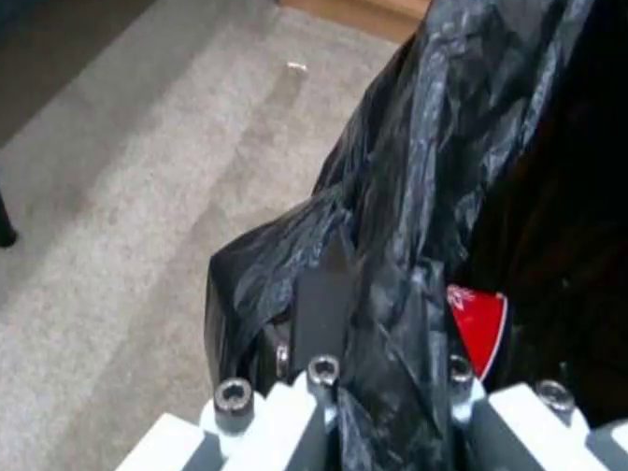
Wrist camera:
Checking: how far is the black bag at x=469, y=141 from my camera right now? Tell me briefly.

The black bag at x=469, y=141 sits about 115 millimetres away.

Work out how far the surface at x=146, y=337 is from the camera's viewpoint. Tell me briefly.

About 517 millimetres.

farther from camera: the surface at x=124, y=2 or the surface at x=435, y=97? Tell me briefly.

The surface at x=124, y=2 is the farther one.

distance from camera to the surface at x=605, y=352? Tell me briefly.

218 millimetres.

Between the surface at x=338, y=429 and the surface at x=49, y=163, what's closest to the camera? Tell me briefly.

The surface at x=338, y=429 is in front.

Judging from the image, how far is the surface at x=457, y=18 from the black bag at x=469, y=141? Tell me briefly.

Roughly 25 millimetres.

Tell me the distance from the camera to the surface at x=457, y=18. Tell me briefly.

The camera is 120 millimetres from the surface at x=457, y=18.

